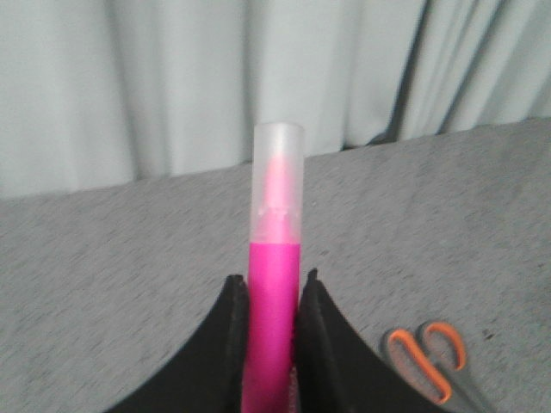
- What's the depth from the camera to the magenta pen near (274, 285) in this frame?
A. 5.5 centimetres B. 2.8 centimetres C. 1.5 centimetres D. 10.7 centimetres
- D
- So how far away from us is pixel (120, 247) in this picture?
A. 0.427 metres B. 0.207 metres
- A
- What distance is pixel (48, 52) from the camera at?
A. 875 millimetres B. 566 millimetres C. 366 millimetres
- C
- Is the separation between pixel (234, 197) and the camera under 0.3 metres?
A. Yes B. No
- B
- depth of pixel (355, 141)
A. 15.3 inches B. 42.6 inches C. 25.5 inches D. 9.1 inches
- C
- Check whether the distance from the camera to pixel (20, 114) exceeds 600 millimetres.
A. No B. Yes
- A
